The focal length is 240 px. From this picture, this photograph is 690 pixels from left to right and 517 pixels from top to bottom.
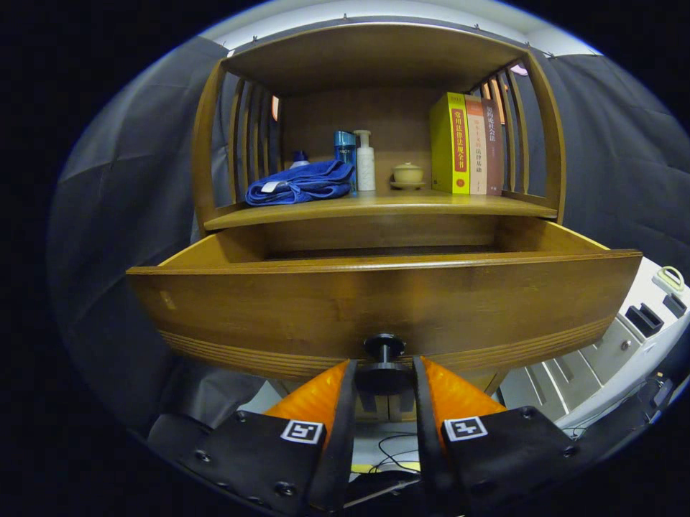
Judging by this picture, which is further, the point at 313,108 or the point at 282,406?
the point at 313,108

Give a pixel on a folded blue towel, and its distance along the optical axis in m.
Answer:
(299, 184), 0.394 m

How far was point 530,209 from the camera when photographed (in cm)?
26.5

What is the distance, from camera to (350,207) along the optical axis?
30.7cm

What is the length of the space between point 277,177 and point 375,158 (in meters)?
0.311

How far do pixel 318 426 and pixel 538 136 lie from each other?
4.010 feet

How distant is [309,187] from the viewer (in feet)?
1.306

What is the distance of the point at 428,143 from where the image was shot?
1.866 feet

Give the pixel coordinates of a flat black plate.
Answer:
[242,453]

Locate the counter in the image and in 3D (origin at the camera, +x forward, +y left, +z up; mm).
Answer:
(379, 206), at (301, -43, 79)

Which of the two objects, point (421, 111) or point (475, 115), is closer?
point (475, 115)

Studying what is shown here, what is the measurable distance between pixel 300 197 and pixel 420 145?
415 mm

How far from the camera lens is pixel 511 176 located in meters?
0.380

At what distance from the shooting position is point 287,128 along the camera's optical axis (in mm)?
595

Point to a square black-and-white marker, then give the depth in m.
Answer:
(302, 431), 0.060 m

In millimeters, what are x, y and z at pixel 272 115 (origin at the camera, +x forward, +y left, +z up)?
(519, 225, 453)

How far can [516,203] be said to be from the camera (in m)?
0.305

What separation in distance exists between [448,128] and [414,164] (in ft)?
0.634

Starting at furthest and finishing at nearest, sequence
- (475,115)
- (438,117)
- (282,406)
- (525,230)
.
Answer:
(438,117) → (475,115) → (525,230) → (282,406)

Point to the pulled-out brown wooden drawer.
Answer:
[379, 305]

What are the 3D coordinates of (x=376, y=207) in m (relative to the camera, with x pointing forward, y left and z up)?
(0.301, -0.040, 0.078)

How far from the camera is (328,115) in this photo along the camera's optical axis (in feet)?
1.869
